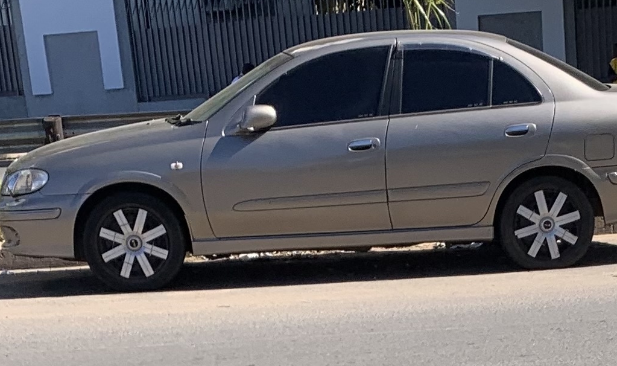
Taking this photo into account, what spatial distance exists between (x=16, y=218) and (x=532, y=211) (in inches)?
140

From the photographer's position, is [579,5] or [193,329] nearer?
[193,329]

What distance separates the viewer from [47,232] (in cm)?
670

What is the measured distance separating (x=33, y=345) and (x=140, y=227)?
124 cm

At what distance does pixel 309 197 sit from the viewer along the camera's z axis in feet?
21.7

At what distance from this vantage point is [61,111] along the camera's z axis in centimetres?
2019

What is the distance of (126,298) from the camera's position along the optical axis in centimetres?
674

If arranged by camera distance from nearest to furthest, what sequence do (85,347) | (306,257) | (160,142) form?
1. (85,347)
2. (160,142)
3. (306,257)

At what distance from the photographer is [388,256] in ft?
25.6

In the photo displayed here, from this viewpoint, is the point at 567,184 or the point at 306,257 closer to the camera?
the point at 567,184

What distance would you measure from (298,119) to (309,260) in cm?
157

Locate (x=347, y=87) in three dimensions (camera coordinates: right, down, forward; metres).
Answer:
(0.27, -0.66, 6.76)

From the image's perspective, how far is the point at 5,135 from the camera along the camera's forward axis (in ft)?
50.2

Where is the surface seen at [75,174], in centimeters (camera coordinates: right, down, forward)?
(-158, -6, 662)

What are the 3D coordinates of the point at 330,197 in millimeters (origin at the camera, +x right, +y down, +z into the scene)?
(153, 101, 6616)

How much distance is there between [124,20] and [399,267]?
44.8 ft

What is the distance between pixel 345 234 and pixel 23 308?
227cm

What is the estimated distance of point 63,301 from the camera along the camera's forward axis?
269 inches

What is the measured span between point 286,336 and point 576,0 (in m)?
14.0

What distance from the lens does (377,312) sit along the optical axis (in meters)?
6.04

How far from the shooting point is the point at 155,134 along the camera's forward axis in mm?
6770

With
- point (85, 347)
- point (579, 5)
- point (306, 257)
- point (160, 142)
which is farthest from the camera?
point (579, 5)
